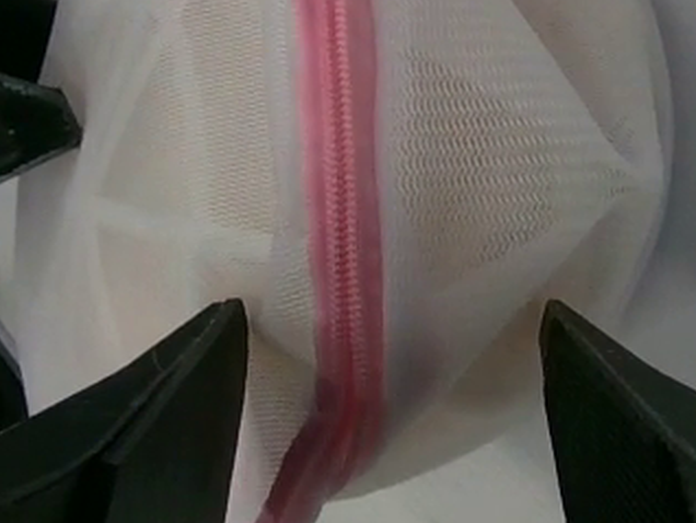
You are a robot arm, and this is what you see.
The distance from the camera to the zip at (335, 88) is 124 mm.
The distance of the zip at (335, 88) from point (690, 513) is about 76 mm.
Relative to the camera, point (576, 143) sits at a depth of 134 mm.
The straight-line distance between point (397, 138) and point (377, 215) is 12 mm.
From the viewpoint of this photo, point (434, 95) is 126 mm away.
